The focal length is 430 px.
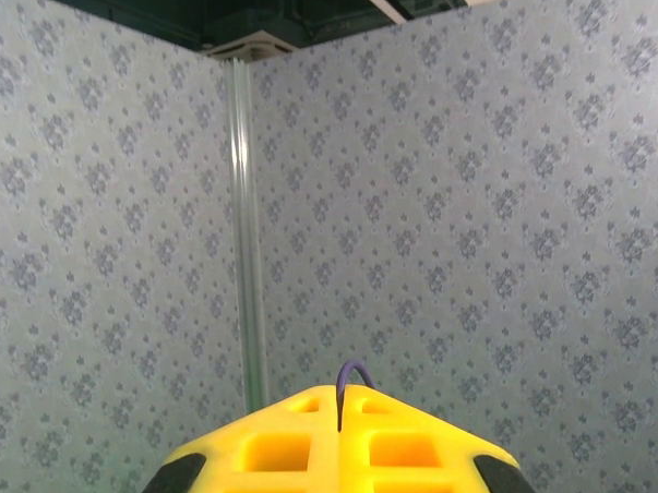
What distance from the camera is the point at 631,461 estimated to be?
2.086 feet

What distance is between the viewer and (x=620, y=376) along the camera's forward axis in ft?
2.074

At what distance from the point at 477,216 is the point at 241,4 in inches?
141.59

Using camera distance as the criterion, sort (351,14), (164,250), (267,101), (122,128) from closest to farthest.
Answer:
(122,128), (164,250), (267,101), (351,14)

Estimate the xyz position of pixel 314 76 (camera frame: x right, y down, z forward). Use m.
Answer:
(-0.027, -0.327, 0.828)

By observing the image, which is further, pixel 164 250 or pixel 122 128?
pixel 164 250

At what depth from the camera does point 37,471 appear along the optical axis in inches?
23.52

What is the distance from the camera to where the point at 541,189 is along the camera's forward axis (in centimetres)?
65.6

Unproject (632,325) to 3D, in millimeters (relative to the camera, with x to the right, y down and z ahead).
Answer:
(446, 116, 618)

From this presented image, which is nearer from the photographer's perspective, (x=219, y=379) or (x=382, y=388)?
(x=382, y=388)

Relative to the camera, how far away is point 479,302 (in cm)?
72.5

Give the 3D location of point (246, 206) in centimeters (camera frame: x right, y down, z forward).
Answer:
(-17.9, -8.6, 93.0)

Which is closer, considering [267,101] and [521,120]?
[521,120]

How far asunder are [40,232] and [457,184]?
2.098 ft

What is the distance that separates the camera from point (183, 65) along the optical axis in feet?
2.663

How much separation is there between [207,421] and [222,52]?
353.2cm

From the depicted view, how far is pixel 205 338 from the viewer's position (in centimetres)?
86.9

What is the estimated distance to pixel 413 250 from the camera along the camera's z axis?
773 millimetres

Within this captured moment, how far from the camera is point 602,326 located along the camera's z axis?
0.637 meters

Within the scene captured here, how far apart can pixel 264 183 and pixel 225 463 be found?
0.884m

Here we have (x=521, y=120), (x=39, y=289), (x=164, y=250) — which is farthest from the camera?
(x=164, y=250)

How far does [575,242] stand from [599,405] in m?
0.256

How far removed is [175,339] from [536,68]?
76.6 centimetres
